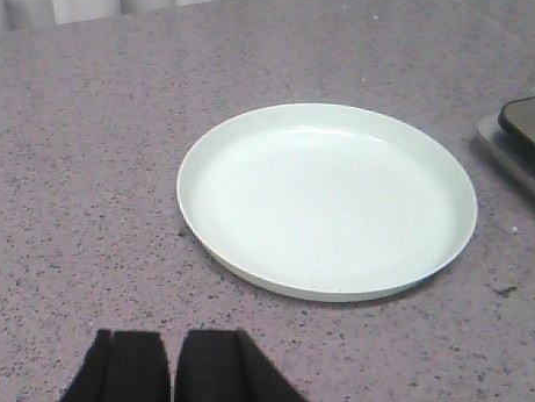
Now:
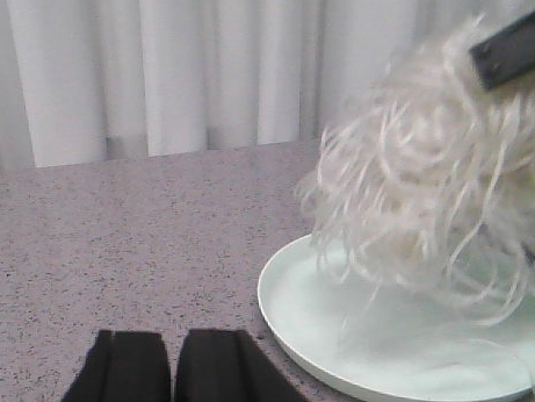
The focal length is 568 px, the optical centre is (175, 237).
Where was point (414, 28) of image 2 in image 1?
out of view
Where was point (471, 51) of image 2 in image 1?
out of view
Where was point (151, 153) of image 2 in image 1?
[58, 21]
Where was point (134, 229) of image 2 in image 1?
[45, 117]
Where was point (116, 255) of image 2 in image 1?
[28, 149]
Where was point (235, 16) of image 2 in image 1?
out of view
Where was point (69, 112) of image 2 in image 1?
out of view
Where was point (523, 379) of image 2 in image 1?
[428, 261]
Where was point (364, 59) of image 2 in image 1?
out of view
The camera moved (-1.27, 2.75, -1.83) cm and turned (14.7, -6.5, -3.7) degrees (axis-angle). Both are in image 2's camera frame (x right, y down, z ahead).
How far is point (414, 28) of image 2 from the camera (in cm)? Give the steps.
Same point in image 1: out of view, so can't triangulate
Depth ≈ 62.5 cm
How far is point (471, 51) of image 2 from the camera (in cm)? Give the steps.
Same point in image 1: out of view, so can't triangulate
Depth ≈ 26.9 cm
